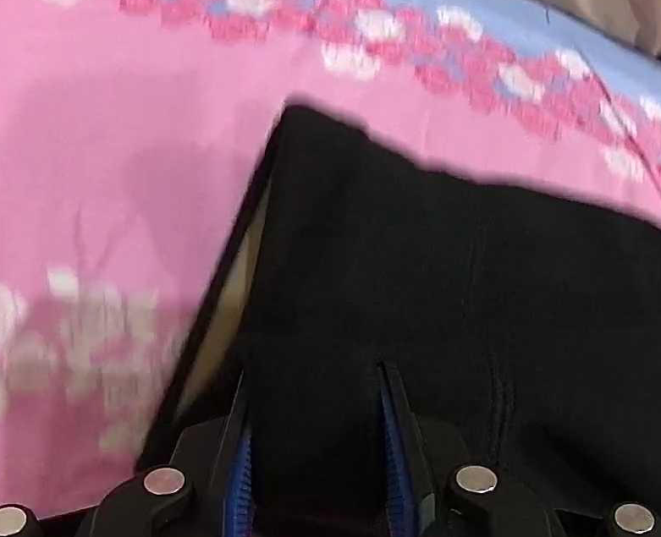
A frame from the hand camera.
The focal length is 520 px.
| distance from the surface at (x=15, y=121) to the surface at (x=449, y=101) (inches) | 9.4 |
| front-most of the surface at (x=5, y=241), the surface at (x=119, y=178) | surface at (x=5, y=241) |
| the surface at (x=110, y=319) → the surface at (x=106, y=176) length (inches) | 2.7 |
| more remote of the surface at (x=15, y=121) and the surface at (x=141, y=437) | surface at (x=15, y=121) |
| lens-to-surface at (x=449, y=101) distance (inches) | 11.6 |
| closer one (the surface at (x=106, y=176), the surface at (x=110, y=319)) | surface at (x=110, y=319) |
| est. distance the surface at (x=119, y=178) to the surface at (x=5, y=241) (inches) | 2.2 |
